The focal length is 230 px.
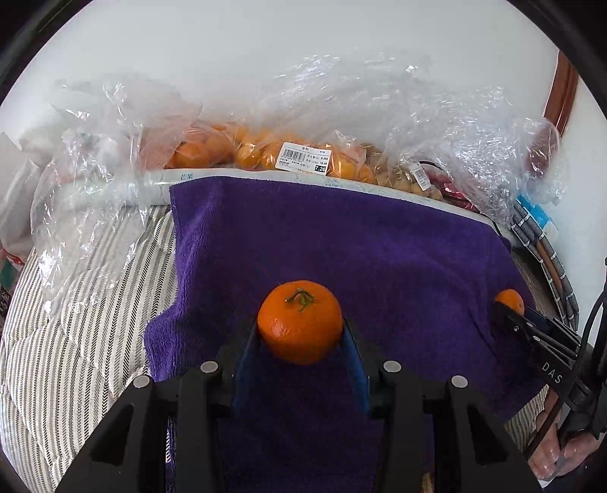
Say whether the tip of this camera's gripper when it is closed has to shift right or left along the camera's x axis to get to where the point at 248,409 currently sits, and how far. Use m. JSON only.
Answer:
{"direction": "left", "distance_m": 0.026}

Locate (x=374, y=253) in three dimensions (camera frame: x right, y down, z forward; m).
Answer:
(0.063, -0.008, 0.191)

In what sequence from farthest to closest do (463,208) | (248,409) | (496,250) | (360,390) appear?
(463,208), (496,250), (248,409), (360,390)

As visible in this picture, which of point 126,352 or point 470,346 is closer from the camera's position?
point 126,352

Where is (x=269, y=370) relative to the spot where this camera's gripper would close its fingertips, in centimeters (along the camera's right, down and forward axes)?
(-1.7, 2.5, -1.1)

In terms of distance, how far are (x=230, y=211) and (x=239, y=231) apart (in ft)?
0.055

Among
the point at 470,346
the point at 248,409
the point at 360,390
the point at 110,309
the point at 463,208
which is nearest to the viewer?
the point at 360,390

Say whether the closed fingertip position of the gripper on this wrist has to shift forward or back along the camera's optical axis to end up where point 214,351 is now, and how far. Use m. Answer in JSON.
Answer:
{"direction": "back", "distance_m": 0.026}

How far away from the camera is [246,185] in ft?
0.560

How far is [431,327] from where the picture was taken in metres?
0.157

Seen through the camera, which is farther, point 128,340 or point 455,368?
point 455,368

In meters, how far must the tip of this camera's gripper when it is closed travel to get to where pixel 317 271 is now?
0.050

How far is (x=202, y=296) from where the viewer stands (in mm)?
112

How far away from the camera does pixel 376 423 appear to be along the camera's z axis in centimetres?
10.8

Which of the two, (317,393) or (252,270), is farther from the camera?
(252,270)

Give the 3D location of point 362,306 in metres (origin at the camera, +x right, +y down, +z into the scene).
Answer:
(0.044, 0.030, 0.158)

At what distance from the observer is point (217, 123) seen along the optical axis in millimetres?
251

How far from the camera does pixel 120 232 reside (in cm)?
16.3

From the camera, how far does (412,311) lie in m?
0.163

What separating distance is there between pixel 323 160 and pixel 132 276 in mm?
218

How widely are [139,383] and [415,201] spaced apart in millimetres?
254

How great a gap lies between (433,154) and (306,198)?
0.665ft

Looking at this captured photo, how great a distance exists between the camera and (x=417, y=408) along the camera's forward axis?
0.178ft

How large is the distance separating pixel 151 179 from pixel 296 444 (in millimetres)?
217

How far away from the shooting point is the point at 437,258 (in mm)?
201

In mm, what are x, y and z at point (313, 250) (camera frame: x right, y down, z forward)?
(10, -10, 179)

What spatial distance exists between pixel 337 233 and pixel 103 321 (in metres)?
0.196
